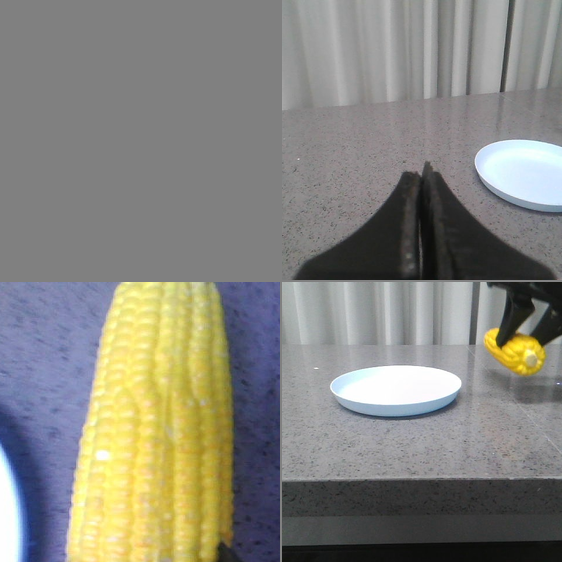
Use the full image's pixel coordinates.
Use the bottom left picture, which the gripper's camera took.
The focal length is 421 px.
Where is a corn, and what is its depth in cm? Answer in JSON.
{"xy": [154, 488], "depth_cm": 10.6}
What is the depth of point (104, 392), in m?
0.117
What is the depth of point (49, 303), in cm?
22.5
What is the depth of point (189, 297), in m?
0.123
